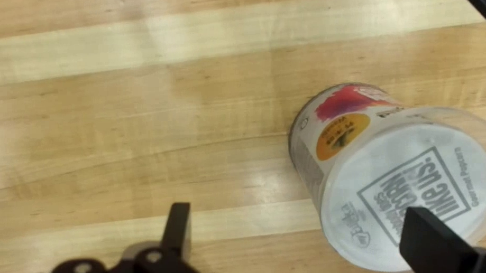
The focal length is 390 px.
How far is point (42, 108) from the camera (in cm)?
24.6
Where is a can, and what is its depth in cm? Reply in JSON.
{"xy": [385, 156], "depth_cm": 16.3}
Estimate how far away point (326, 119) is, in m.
0.210
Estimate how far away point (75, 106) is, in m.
0.246
